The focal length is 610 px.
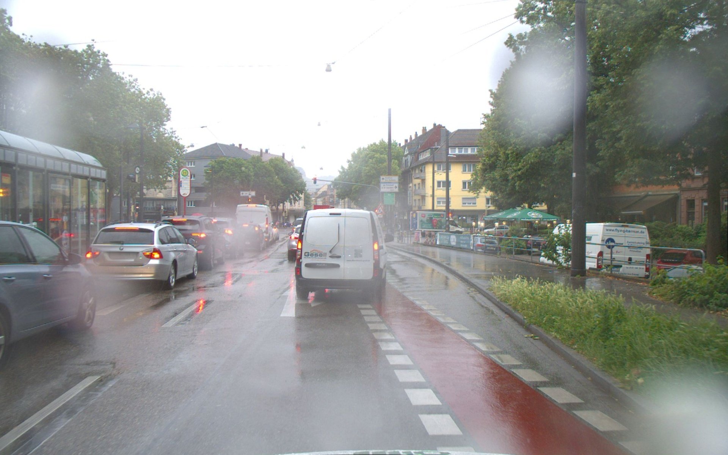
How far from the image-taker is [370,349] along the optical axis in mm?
11400

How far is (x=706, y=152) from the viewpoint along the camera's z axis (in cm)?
3011

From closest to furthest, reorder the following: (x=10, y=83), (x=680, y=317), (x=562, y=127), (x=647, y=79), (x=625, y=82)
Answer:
(x=680, y=317), (x=647, y=79), (x=625, y=82), (x=562, y=127), (x=10, y=83)

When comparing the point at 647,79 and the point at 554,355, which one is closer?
the point at 554,355

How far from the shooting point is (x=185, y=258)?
14.6 m

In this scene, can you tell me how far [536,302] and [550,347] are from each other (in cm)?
219

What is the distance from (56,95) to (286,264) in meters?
54.1

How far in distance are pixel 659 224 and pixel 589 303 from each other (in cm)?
4160

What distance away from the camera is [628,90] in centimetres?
2800

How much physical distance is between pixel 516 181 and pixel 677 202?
2171 centimetres

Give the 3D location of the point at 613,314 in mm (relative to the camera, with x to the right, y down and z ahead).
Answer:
(2825, 1005, 7094)

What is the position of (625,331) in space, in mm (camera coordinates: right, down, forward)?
(2878, 1161, 6897)

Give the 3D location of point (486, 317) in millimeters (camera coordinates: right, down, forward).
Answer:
(1958, 1504, 10316)

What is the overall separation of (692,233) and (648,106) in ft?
72.4

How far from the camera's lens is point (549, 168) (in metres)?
36.0

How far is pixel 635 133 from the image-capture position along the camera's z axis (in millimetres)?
25685

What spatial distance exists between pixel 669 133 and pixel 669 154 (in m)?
0.81

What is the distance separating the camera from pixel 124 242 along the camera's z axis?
41.8 ft

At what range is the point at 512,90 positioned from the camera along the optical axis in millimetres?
36996

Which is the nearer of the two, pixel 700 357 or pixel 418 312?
pixel 700 357

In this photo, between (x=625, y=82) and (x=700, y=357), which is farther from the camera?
(x=625, y=82)

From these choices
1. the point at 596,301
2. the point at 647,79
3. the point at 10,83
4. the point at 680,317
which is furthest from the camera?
the point at 10,83

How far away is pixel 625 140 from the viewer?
26.9 m
